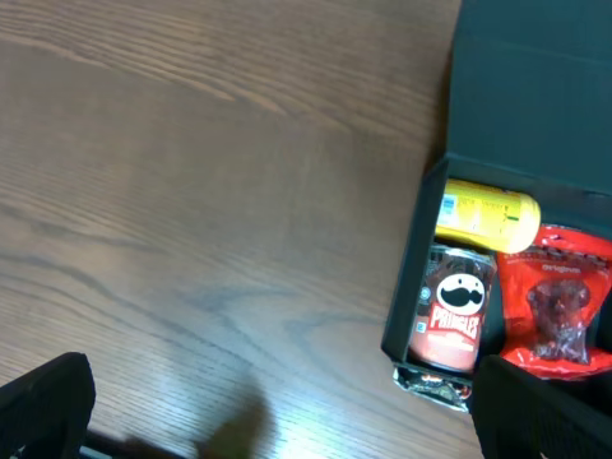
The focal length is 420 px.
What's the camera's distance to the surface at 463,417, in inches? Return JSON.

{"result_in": 16.3}

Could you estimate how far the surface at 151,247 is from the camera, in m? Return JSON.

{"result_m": 0.440}

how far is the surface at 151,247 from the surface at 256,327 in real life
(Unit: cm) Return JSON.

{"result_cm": 14.3}

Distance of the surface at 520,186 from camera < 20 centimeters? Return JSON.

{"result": false}

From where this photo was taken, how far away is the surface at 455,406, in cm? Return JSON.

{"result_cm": 40.8}

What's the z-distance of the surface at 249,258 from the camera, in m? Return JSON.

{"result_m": 0.437}

